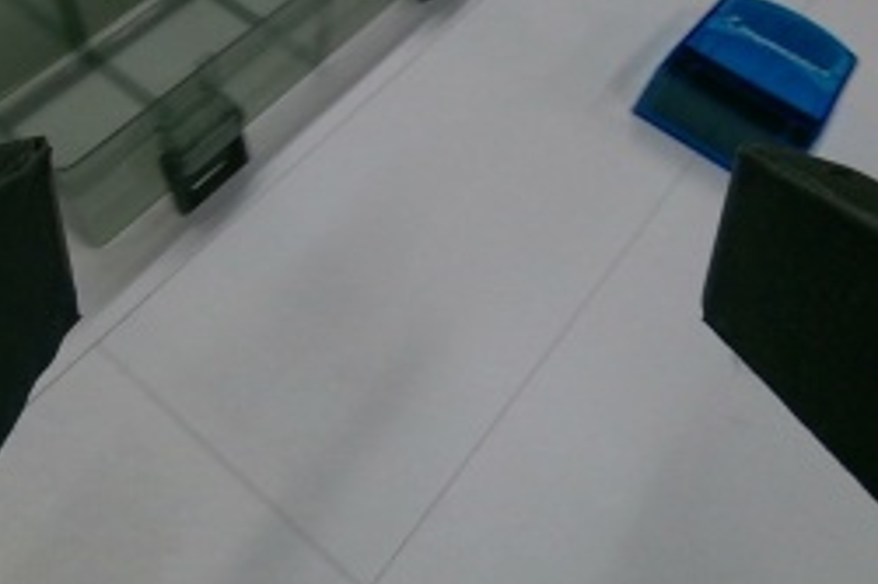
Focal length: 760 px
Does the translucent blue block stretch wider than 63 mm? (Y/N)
N
